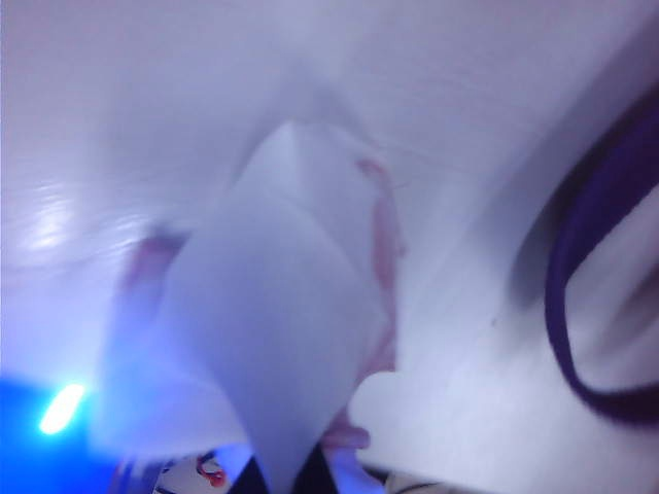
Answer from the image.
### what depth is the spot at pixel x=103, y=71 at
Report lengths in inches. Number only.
4.9

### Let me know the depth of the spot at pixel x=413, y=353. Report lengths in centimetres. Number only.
16.8

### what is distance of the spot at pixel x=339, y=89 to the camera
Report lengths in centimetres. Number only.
13.0

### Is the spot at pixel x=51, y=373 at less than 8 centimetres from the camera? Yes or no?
No.

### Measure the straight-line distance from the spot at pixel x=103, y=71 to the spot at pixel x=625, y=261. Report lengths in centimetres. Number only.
17.1

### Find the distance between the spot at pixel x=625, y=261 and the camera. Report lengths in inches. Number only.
6.3

